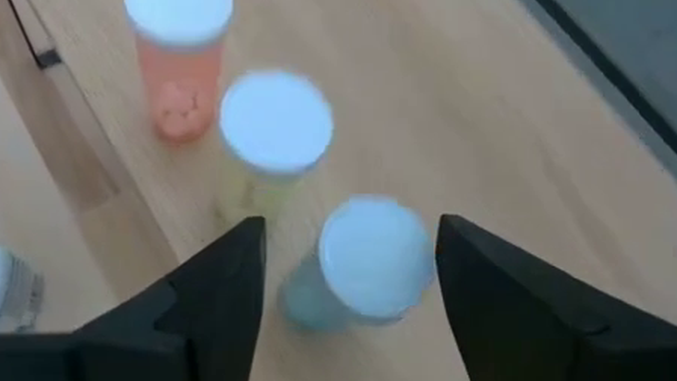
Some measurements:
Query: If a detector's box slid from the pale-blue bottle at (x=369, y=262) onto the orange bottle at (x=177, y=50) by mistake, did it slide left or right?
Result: left
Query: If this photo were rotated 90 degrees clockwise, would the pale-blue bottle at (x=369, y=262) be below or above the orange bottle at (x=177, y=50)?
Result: below
